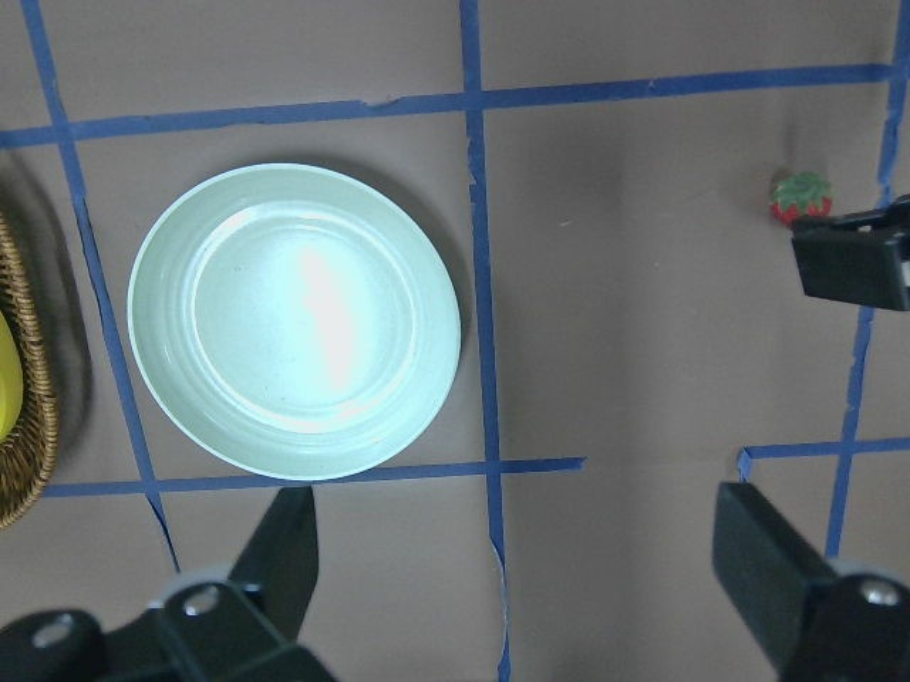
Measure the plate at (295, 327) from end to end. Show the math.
Physical size ≈ 19.5 cm
Endpoints: (128, 321), (458, 321)
Size in pixels = 458 - 128 = 330 px
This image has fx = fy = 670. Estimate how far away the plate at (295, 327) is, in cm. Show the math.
Depth = focal length * physical size / size in pixels = 670 * 19.5 / 330 = 39.6 cm
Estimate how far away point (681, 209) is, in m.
0.394
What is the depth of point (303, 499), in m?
0.135
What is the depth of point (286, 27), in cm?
36.3
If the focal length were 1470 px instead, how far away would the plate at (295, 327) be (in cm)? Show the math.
Depth = focal length * physical size / size in pixels = 1470 * 19.5 / 330 = 86.9 cm
